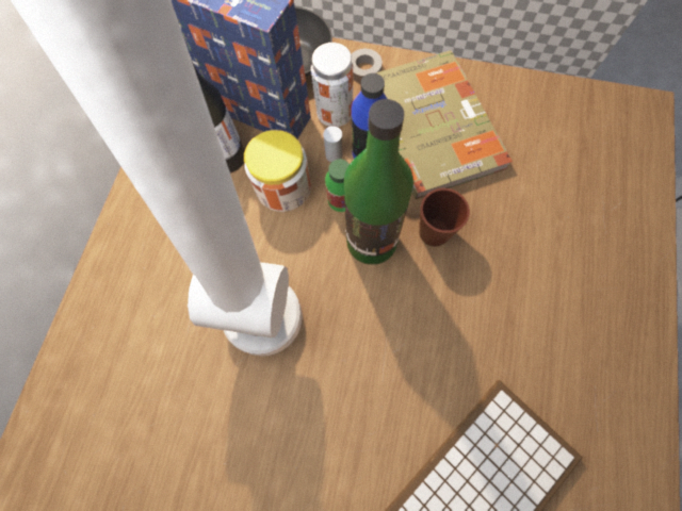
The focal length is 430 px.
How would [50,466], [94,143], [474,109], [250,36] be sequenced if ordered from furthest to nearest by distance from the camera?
[94,143], [474,109], [50,466], [250,36]

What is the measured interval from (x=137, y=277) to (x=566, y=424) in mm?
624

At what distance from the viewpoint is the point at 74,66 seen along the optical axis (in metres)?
0.19

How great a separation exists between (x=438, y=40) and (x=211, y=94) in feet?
2.56

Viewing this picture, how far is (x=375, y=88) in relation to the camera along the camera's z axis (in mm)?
542

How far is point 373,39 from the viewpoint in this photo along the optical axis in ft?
3.80

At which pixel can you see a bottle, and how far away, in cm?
(336,184), 59.3 cm

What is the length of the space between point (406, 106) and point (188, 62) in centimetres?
52.3

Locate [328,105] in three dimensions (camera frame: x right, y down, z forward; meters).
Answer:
(-0.019, -0.228, 0.658)

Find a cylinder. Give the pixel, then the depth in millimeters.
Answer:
(333, 144), 643 millimeters

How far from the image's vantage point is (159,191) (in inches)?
10.60

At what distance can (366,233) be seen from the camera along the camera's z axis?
20.61 inches

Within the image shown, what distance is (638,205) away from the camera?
2.146ft

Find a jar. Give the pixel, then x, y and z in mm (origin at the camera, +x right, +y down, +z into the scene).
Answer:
(333, 83), at (-11, -244, 613)

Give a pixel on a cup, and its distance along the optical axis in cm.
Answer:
(442, 216), 63.9 cm

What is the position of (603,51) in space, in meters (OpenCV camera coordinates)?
(0.628, -0.488, 1.034)

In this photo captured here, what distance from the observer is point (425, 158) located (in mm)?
665

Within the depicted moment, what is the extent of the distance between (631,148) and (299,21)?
0.59m

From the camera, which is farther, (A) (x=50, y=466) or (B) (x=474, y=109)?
(B) (x=474, y=109)

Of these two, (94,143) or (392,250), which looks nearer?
(392,250)

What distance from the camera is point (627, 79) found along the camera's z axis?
72.34 inches
